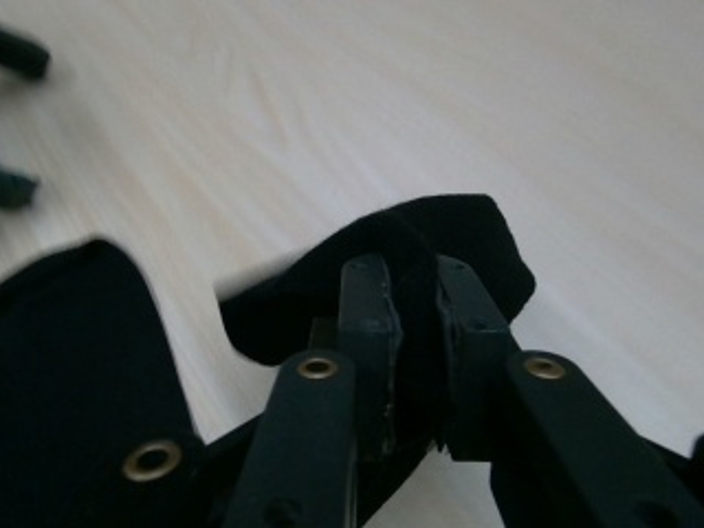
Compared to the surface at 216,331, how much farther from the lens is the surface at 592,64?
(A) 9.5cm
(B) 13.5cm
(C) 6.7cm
C
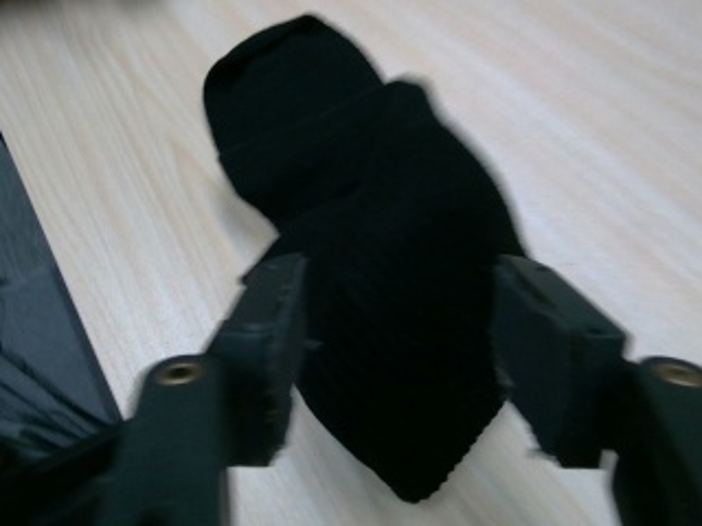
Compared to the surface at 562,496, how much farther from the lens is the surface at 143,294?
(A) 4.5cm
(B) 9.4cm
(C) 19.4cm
A
